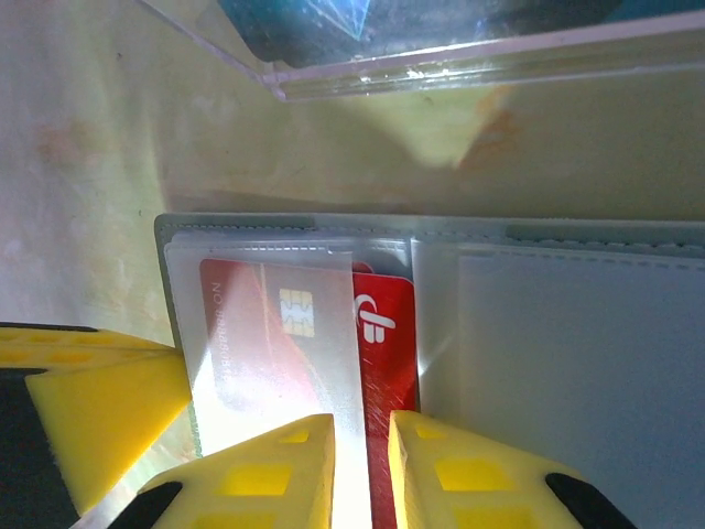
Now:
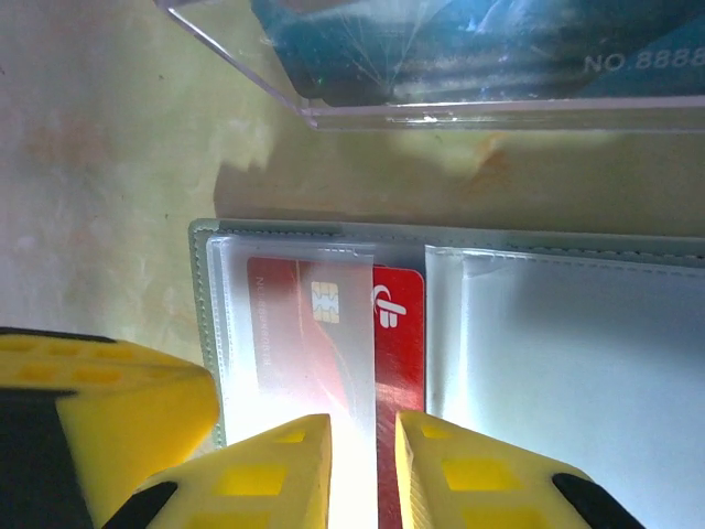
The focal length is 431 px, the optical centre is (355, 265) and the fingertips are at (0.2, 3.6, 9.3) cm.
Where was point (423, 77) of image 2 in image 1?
[400, 15]
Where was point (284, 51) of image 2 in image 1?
[230, 2]
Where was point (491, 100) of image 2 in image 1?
[491, 38]
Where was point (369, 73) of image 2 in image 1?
[331, 18]
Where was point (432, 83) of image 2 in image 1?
[412, 21]
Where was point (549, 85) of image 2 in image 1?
[565, 7]
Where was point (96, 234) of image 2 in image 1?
[75, 235]
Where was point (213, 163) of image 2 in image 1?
[180, 150]
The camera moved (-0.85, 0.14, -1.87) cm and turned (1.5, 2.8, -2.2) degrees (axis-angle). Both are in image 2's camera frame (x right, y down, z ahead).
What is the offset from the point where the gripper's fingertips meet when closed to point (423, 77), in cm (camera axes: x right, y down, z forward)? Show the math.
Same point in image 1: (400, 15)
Lens distortion: small
With the camera's turn undone = (400, 15) rotated by (-1.5, -2.8, 2.2) degrees = (387, 32)
Disparity in y = 32 − 77 = -45 px
Pixels from centre = 32 − 265 = -233 px
Depth = (focal length × move down − pixels from centre × move ahead) ÷ disparity = (431 × 0.14 − (-233) × (-1.87)) ÷ (-45) = (60.34 − 435.71) ÷ (-45) = -375.37 ÷ (-45) = 8.3 cm
Right of the camera = (x − centre x) × depth ÷ focal length = (423 − 355) × 8.3 ÷ 431 = 1.3 cm
Down from the camera = (y − centre y) × depth ÷ focal length = (77 − 265) × 8.3 ÷ 431 = -3.6 cm
From the fingertips = (right, down, depth) − fingertips = (1.3, -3.6, 8.3) − (0.2, 3.6, 9.3) = (1.1, -7.2, -1.0) cm
If I closed now, would that point be between the fingertips? no
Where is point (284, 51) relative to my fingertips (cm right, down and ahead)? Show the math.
Same point in image 1: (230, 2)
Lens distortion: small
With the camera's turn undone = (230, 2) rotated by (-1.5, -2.8, 2.2) degrees = (219, 9)
Disparity in x = 219 − 284 = -65 px
Pixels from centre = 219 − 355 = -136 px
Depth = (focal length × move right − pixels from centre × move ahead) ÷ disparity = (431 × (-0.85) − (-136) × (-1.87)) ÷ (-65) = (-366.35 − 254.32) ÷ (-65) = -620.67 ÷ (-65) = 9.5 cm
Right of the camera = (x − centre x) × depth ÷ focal length = (284 − 355) × 9.5 ÷ 431 = -1.6 cm
Down from the camera = (y − centre y) × depth ÷ focal length = (51 − 265) × 9.5 ÷ 431 = -4.7 cm
From the fingertips = (right, down, depth) − fingertips = (-1.6, -4.7, 9.5) − (0.2, 3.6, 9.3) = (-1.8, -8.3, 0.2) cm
If I closed now, would that point be between the fingertips? no
